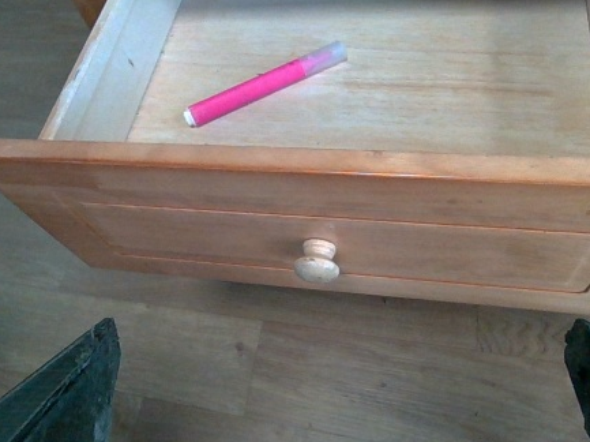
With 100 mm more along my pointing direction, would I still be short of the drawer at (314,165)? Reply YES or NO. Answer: YES
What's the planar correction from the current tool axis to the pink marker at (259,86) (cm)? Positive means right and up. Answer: [-3.0, -5.3]
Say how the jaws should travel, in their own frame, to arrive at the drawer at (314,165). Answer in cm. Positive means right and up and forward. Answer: [0.3, -3.2, 14.0]
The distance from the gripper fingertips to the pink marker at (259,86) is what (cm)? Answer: 33.0
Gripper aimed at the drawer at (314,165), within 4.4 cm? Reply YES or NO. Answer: YES
